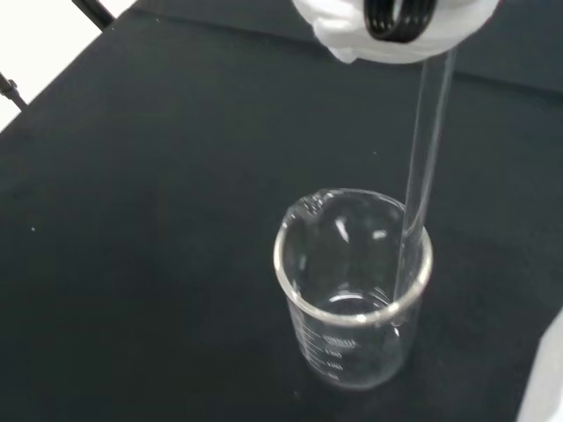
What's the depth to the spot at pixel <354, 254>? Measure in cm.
28.2

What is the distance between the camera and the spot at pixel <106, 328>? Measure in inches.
13.2

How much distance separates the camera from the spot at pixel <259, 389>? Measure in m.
0.300

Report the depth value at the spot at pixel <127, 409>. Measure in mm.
303

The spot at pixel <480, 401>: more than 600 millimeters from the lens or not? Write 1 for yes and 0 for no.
0

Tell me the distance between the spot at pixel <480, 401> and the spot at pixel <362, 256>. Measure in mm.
97

